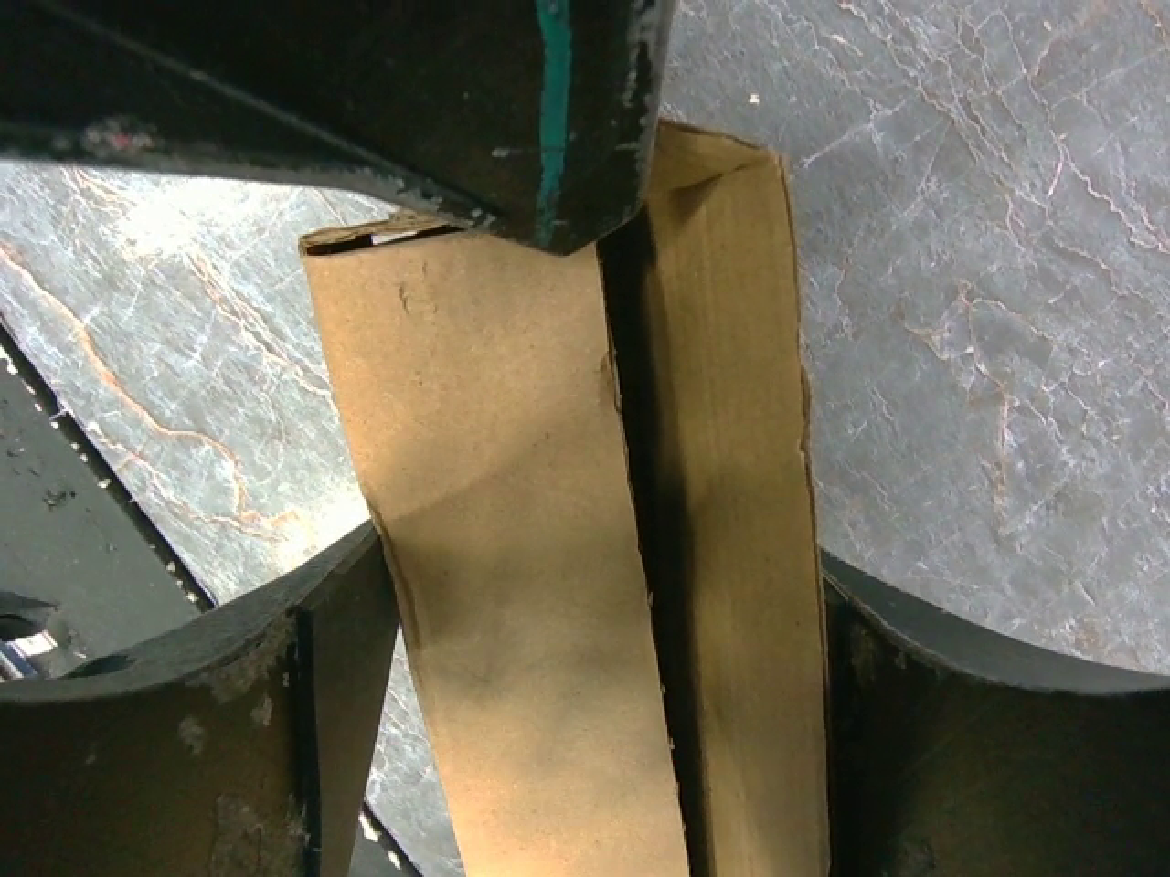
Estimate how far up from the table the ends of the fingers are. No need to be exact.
approximately 7 cm
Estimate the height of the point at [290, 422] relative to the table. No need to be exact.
approximately 0 cm
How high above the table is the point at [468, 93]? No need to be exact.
approximately 15 cm
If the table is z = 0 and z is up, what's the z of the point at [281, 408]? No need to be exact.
approximately 0 cm
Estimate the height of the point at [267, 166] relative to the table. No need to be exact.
approximately 15 cm
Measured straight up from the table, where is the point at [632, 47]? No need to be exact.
approximately 16 cm
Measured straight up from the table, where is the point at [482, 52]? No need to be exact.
approximately 16 cm
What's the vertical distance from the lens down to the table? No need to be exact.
approximately 21 cm
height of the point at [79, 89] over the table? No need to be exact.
approximately 16 cm
